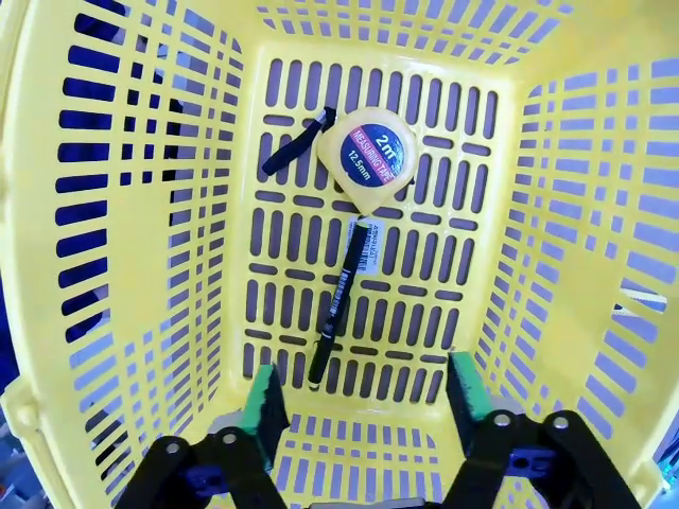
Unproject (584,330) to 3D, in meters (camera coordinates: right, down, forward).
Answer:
(0.118, 0.035, 0.155)

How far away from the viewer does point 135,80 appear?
135mm

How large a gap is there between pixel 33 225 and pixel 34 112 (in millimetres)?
38

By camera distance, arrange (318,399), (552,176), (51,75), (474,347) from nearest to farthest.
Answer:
(51,75) → (552,176) → (474,347) → (318,399)

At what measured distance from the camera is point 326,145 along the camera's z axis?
234 millimetres

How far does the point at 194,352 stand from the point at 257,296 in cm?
6.6

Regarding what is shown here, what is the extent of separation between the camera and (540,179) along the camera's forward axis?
207 mm

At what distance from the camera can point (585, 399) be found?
0.14m

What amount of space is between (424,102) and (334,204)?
95mm

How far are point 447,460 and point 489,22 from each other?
29.4 centimetres

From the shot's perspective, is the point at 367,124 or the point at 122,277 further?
the point at 367,124

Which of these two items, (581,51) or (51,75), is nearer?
(51,75)

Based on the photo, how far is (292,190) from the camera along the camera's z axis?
26.2cm

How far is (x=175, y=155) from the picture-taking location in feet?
0.60

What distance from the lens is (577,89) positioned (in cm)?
16.7

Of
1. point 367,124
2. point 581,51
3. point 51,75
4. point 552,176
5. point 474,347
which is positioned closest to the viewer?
point 51,75

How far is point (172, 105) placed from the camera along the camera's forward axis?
174mm

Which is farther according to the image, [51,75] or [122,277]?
[122,277]

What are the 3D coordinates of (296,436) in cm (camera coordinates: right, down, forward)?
(-3.1, 13.6, 27.0)

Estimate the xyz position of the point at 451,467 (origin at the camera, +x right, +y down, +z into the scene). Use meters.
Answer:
(0.085, 0.157, 0.250)

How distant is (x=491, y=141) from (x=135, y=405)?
0.28 metres

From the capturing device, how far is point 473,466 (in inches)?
3.06

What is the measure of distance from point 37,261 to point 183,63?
4.68 inches
